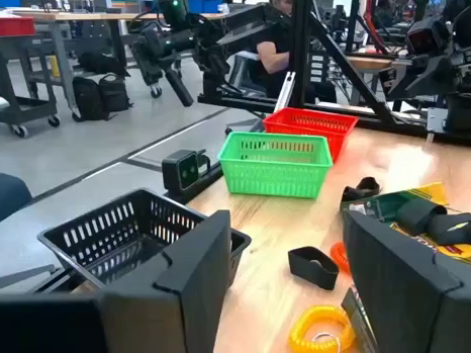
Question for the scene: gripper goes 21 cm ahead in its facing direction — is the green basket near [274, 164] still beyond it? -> Yes
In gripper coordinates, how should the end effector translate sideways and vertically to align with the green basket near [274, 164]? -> 0.7 cm to the right and 9.0 cm down
